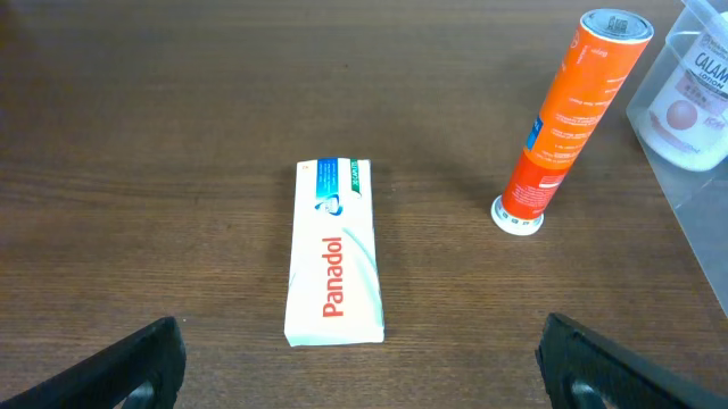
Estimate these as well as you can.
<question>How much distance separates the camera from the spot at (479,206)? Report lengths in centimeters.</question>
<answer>Around 26.8 centimeters.</answer>
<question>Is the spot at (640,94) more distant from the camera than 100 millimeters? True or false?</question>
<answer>true</answer>
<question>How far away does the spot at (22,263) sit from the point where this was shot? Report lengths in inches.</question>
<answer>Estimated at 9.6 inches.</answer>
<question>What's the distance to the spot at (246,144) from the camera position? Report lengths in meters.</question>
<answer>About 0.313 meters from the camera.</answer>
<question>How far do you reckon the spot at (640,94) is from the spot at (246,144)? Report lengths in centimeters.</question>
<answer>Roughly 33.3 centimeters in a straight line.</answer>
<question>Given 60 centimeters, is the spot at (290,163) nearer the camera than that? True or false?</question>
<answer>true</answer>
